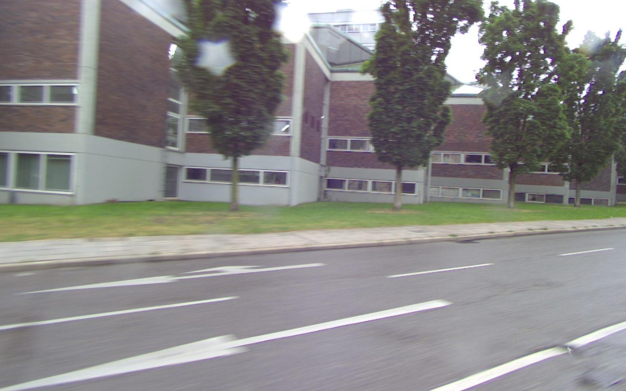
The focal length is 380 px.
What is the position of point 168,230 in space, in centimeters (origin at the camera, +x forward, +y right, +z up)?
(1019, -386, -89)

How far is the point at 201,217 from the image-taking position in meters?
12.4

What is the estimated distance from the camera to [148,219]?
37.3 feet

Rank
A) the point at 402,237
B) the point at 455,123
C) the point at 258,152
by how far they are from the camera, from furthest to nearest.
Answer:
the point at 455,123, the point at 258,152, the point at 402,237

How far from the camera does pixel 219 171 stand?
881 inches

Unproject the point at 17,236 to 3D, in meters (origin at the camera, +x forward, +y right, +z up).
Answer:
(8.63, -6.60, -0.87)

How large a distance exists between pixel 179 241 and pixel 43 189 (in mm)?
11448

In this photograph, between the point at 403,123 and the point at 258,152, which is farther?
the point at 258,152

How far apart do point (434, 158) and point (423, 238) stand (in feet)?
74.5

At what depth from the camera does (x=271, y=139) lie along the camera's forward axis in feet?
70.4

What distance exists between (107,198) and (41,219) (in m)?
7.01

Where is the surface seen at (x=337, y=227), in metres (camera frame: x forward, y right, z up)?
(12.29, 0.79, -1.00)

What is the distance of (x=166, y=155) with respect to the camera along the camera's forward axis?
70.8ft

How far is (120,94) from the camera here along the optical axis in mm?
17987

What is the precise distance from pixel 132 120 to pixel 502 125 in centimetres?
2223

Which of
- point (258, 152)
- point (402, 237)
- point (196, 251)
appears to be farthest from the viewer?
point (258, 152)

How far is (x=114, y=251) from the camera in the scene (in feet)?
25.0

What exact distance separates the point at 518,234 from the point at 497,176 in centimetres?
2056

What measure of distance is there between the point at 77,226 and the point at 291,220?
602 centimetres

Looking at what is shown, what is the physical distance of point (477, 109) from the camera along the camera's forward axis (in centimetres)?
3187

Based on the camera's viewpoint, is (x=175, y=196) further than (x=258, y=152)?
No

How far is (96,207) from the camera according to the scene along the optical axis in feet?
42.9
